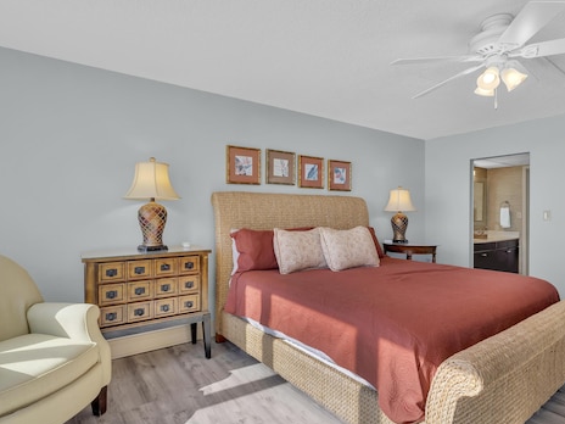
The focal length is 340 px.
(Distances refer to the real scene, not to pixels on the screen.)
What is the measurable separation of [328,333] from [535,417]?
4.51 ft

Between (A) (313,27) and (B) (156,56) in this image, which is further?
(B) (156,56)

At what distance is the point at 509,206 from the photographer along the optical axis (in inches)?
243

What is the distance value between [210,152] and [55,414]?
234 cm

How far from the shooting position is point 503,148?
4.36 metres

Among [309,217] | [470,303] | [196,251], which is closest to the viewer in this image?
[470,303]

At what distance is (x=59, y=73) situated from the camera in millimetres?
2685

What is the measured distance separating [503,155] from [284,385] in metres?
4.02

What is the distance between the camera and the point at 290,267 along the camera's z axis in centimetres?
284

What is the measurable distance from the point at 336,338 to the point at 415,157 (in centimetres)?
409

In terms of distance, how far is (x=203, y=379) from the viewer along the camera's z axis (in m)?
2.49

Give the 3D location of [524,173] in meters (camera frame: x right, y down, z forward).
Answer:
(4.08, -0.65, 5.64)

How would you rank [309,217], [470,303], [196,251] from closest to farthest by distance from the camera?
[470,303] → [196,251] → [309,217]

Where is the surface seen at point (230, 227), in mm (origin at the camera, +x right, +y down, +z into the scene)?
(-489, 145, 3262)

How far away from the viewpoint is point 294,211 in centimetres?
369

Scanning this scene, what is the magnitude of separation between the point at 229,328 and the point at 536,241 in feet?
12.3

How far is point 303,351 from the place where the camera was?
7.03 feet

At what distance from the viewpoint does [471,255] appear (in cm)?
475

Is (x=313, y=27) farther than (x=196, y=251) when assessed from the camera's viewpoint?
No

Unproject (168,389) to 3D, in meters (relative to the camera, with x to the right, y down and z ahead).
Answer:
(-0.78, 1.21, 2.35)

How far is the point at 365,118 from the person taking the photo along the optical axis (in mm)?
4152

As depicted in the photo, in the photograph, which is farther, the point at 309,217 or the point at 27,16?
the point at 309,217

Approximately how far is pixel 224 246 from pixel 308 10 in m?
2.08
